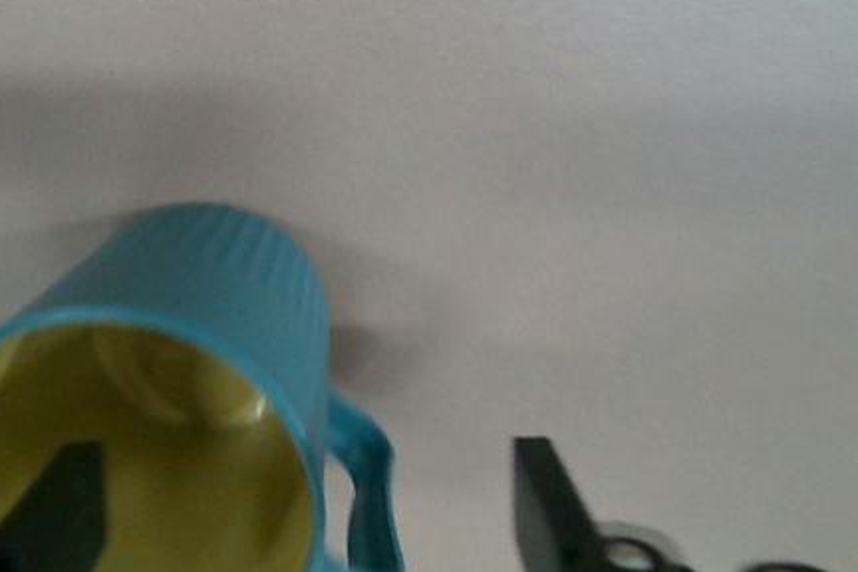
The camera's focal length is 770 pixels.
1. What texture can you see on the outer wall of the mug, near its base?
Raised parallel ridges
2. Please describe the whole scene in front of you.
A blue mug with a yellow inside is at the left, with its open end facing towards you and its handle on the right. It is against a plain, pale grey surface with soft shadows. Dark gripper fingers show at the bottom, along with some blurry dark curved shapes at the lower right.
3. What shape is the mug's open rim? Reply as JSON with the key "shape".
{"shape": "round"}
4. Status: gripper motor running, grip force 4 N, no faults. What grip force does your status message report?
4 N
5. how far sideways is the teal cup seen at (157, 435) from the tool tip
Answer in cm. Answer in JSON. Count right as positive.
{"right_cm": -4.7}
